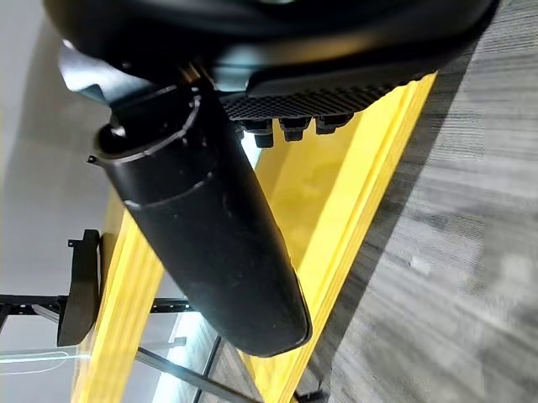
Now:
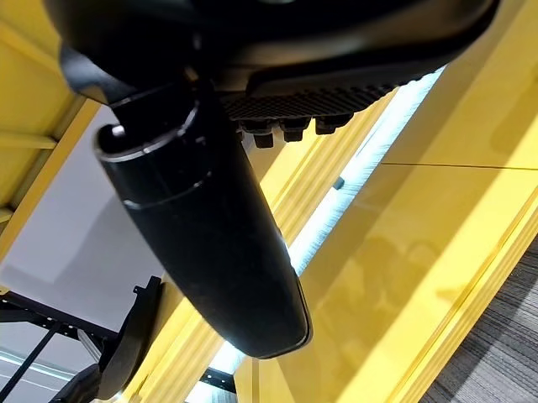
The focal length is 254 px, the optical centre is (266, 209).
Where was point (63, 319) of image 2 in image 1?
[11, 300]
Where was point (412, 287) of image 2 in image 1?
[334, 167]
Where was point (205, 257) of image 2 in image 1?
on the gripper
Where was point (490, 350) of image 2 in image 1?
[405, 205]
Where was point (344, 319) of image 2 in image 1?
[286, 215]
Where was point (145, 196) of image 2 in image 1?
on the gripper
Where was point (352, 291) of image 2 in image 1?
[289, 190]
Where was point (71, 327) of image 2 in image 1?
[23, 305]
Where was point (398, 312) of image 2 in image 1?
[325, 192]
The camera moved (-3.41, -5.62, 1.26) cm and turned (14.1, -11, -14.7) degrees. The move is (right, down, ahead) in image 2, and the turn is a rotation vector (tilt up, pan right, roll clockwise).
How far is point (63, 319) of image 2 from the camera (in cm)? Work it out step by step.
Same point in image 1: (11, 300)
Lens distortion: small
Corrected for the turn = (11, 300) rotated by (-14.1, 11, 14.7) degrees = (58, 296)
Shift in y = 296 - 319 = -23 px
Pixels from centre = 296 - 209 = 87 px
Depth = (focal length * move down - pixels from centre * move ahead) / shift = (254 * (-5.62) - 87 * 1.26) / (-23) = (-1427.48 - 109.62) / (-23) = -1537.1 / (-23) = 66.8 cm
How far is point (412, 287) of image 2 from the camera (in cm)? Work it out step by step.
Same point in image 1: (334, 167)
Lens distortion: small
Corrected for the turn = (334, 167) rotated by (-14.1, 11, 14.7) degrees = (390, 255)
Shift in y = 255 - 287 = -32 px
Pixels from centre = 255 - 209 = 46 px
Depth = (focal length * move down - pixels from centre * move ahead) / shift = (254 * (-5.62) - 46 * 1.26) / (-32) = (-1427.48 - 57.96) / (-32) = -1485.44 / (-32) = 46.4 cm
